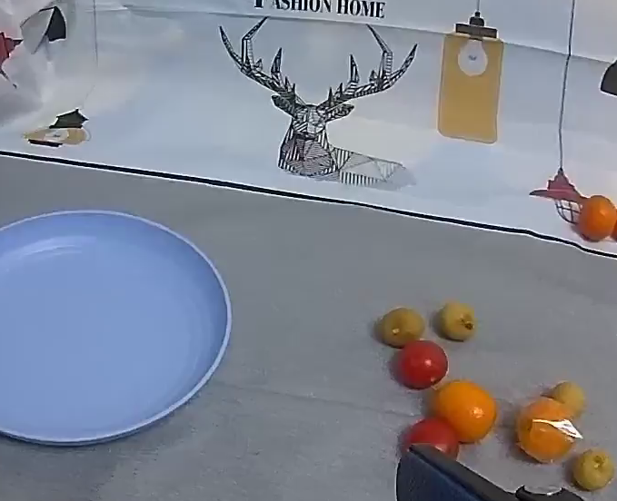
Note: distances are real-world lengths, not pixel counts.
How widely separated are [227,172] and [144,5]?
0.683ft

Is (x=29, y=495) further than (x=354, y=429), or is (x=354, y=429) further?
(x=354, y=429)

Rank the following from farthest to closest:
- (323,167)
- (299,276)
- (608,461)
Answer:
1. (323,167)
2. (299,276)
3. (608,461)

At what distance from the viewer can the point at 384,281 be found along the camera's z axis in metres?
0.498

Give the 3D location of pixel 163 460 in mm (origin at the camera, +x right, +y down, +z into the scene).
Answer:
(-78, 116, 358)

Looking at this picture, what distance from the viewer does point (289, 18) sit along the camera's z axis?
0.635 meters

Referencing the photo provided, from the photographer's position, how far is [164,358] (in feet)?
1.320

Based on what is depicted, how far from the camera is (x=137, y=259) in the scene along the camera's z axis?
1.514 feet

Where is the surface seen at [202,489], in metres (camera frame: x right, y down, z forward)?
(-0.055, 0.129, 0.348)

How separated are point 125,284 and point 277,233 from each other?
13.2 cm

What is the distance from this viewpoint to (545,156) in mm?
637

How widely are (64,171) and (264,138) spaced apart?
18.5 centimetres

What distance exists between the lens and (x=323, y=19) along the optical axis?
0.633 meters

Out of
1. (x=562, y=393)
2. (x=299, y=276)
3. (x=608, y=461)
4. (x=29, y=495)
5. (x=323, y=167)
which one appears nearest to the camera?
(x=29, y=495)

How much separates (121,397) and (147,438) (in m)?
0.029

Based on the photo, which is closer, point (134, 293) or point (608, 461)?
point (608, 461)

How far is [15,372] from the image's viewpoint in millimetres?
375

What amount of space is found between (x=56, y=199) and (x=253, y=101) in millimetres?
223

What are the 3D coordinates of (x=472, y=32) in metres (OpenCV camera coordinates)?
(0.163, -0.208, 0.622)

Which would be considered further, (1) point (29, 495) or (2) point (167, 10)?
(2) point (167, 10)

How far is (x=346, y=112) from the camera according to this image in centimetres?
65.3

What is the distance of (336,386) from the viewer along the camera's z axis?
16.50 inches

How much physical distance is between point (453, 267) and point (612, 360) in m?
0.143
